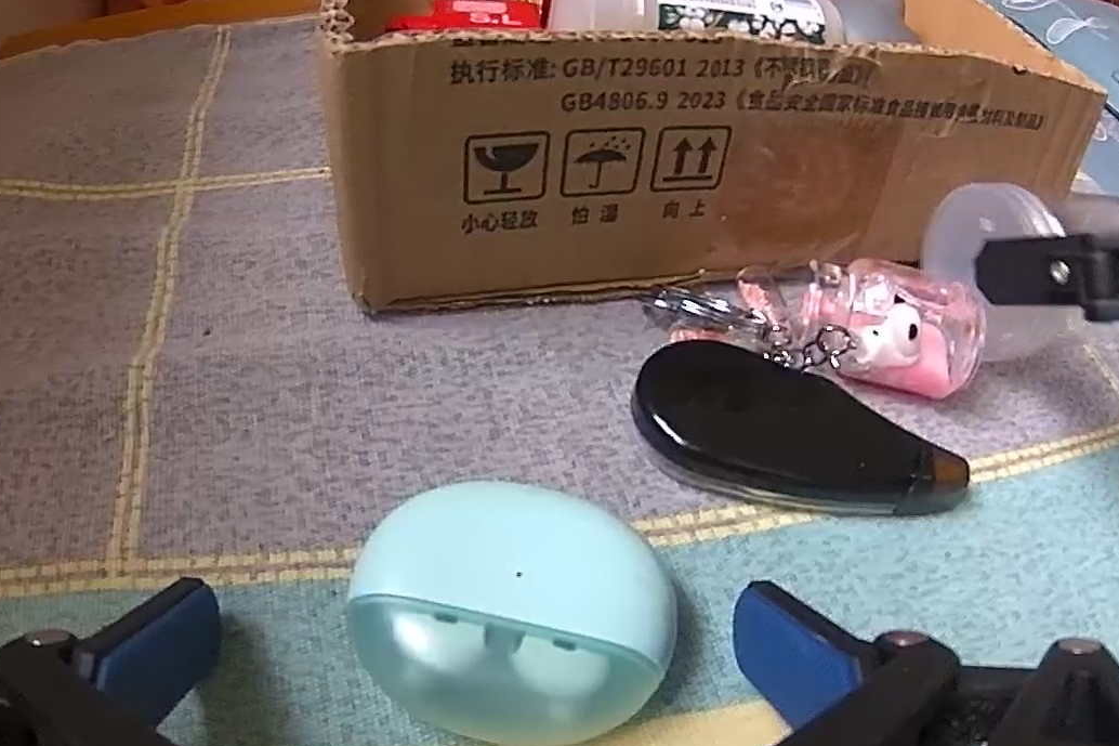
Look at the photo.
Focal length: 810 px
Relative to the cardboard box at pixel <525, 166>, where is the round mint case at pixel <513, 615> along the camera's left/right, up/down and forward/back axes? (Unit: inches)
0.2 inches to the left, 3.6 inches down, 2.2 inches back.
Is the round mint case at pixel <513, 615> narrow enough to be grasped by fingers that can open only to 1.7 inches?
No.
